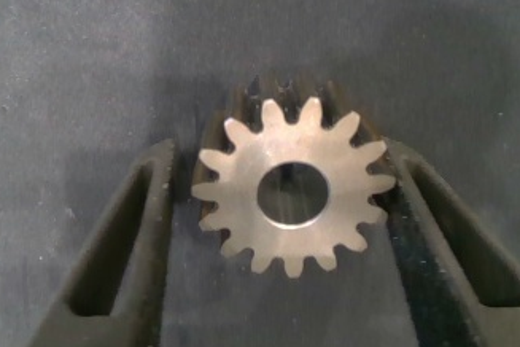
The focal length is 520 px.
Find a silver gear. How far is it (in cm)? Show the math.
Pixel: (304, 144)
Edges: (211, 202), (368, 171)
Size in pixels = √((368 − 211)² + (202 − 171)²) = 160 px
Real size ≈ 3.3 cm
Depth = focal length × real size ÷ size in pixels = 520 × 3.3 ÷ 160 = 10.7 cm
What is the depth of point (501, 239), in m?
0.139
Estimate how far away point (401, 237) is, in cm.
10.0
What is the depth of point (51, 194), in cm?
13.8
